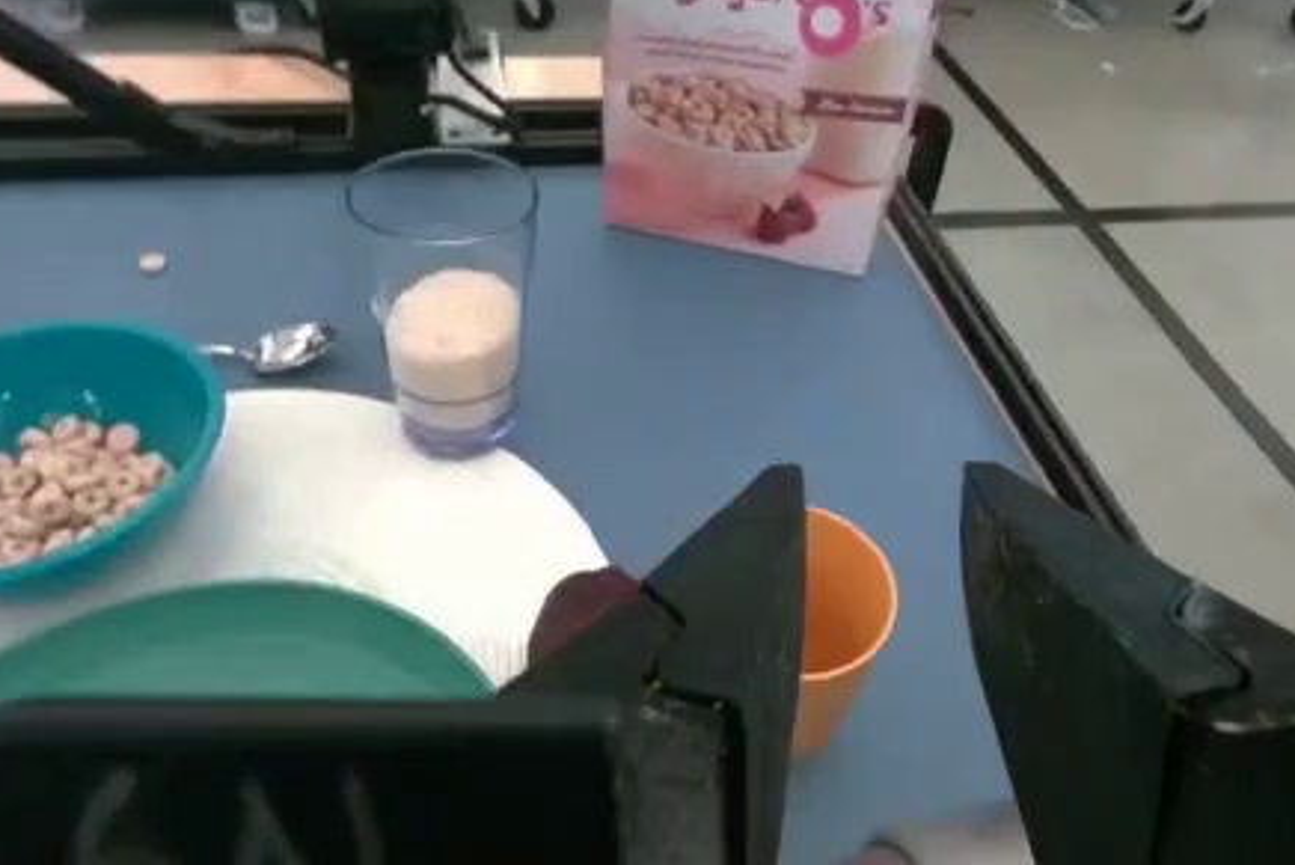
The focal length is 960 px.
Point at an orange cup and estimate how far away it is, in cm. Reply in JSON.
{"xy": [850, 572], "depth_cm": 38.2}
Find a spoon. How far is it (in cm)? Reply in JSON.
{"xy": [289, 346], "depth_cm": 53.8}
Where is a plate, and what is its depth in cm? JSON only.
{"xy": [230, 640], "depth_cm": 39.1}
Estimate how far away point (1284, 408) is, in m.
1.958
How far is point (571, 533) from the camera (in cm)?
47.7
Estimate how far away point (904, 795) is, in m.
0.401
